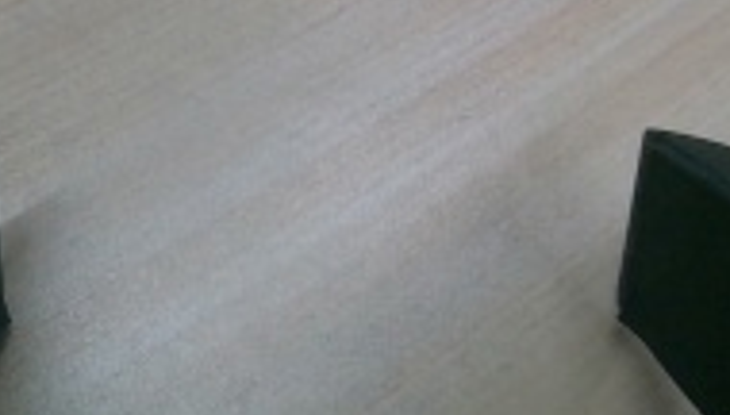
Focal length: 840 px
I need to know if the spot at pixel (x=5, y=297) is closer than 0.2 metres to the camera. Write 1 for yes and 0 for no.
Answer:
1
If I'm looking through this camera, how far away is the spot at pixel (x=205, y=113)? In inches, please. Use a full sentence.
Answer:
The z-distance from the camera to the spot at pixel (x=205, y=113) is 4.5 inches.
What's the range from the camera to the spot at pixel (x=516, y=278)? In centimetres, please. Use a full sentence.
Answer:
The spot at pixel (x=516, y=278) appears at a camera distance of 11.5 centimetres.
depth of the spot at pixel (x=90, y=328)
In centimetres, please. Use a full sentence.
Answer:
In this image, the depth of the spot at pixel (x=90, y=328) is roughly 10.1 centimetres.
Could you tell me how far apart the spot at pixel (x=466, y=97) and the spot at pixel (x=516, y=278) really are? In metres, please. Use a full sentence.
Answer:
The direct distance between the spot at pixel (x=466, y=97) and the spot at pixel (x=516, y=278) works out to 0.027 metres.
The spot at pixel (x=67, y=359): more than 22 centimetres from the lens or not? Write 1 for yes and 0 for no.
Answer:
0
